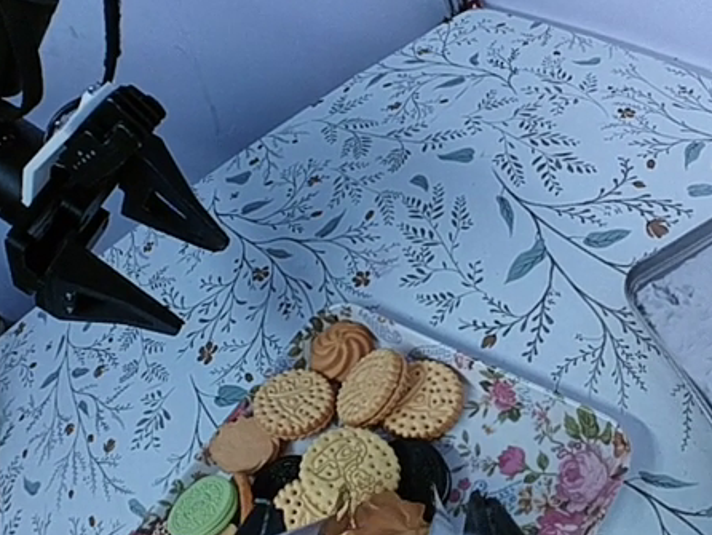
### Turning the picture 90 degrees clockwise into portrait, which half would hold the green cookie, the bottom or top?
[1] bottom
[2] top
[2] top

### Would panning the wrist camera slightly left bring the green cookie nearer the image centre?
[1] yes
[2] no
[1] yes

